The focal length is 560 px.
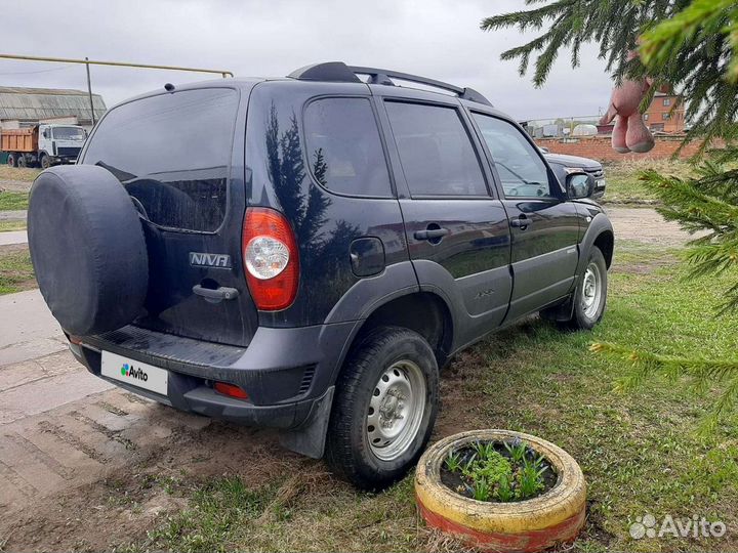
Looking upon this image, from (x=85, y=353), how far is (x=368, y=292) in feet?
5.05

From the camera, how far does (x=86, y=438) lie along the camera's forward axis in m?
3.15

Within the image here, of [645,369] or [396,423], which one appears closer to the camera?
[645,369]

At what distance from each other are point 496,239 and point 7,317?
4613mm

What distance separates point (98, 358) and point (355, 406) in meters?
1.37

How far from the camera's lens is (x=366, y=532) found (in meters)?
2.34

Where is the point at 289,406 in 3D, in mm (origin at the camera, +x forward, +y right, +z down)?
(2281, -323, 527)

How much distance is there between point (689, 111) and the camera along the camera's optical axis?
9.11ft

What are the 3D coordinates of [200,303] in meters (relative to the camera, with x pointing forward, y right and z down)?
(2.42, -0.73, 0.12)

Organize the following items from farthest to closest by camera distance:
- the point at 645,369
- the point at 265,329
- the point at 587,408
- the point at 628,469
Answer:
the point at 587,408 → the point at 628,469 → the point at 265,329 → the point at 645,369

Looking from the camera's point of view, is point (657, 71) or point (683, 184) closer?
point (683, 184)

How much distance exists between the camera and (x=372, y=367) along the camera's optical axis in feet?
8.23

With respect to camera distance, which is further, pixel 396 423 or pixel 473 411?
pixel 473 411

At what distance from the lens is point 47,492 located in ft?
8.70

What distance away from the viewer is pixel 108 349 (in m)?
2.68

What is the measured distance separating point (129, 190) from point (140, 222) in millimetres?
227

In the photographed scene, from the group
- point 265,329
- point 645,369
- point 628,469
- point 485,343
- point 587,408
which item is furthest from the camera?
point 485,343

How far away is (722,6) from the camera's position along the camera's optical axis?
73 cm

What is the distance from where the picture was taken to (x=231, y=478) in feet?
9.04

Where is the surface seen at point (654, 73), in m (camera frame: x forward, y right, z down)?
(2.70, 1.37, -0.98)

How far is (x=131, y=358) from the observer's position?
2.56m

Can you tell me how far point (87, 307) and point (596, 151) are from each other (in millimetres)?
22383

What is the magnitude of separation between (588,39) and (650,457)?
7.14 feet
